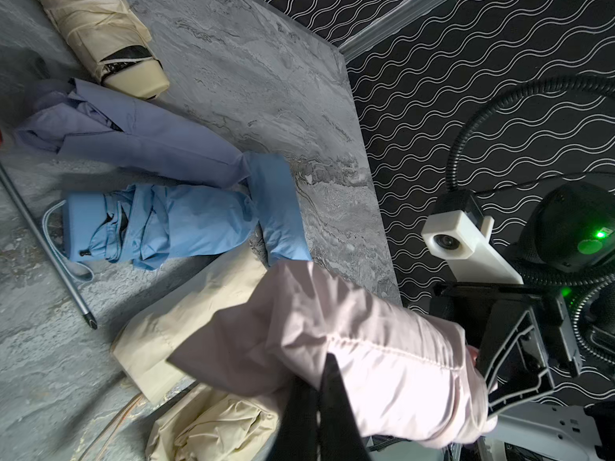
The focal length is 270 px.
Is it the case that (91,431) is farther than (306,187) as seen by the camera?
No

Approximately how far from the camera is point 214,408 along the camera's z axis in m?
0.284

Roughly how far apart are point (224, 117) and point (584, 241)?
16.48 inches

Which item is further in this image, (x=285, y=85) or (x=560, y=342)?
(x=285, y=85)

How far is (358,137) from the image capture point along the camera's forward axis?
710mm

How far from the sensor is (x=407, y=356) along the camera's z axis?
106 millimetres

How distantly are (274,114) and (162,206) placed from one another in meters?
0.286

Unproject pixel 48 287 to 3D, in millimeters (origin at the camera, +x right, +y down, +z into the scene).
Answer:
(-204, 42, 223)

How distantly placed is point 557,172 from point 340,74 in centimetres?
54.3

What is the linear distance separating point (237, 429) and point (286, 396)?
0.785ft

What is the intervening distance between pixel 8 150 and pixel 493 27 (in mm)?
818

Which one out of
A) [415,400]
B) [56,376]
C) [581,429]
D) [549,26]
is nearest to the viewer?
[415,400]

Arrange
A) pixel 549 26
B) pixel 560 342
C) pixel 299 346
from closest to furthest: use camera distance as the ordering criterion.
pixel 299 346 < pixel 560 342 < pixel 549 26

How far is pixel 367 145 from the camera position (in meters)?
0.788

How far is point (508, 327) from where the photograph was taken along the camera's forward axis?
191 mm

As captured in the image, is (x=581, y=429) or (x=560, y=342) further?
(x=581, y=429)

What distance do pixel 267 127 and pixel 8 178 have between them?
307mm

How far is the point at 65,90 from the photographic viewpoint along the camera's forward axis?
211 millimetres

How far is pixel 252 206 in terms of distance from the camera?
320mm

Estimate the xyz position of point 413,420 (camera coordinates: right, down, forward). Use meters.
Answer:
(0.045, 0.075, 0.113)

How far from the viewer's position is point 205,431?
260 mm

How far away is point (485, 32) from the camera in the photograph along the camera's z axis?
56.4cm

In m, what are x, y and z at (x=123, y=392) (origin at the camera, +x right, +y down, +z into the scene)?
(-0.163, 0.135, 0.251)
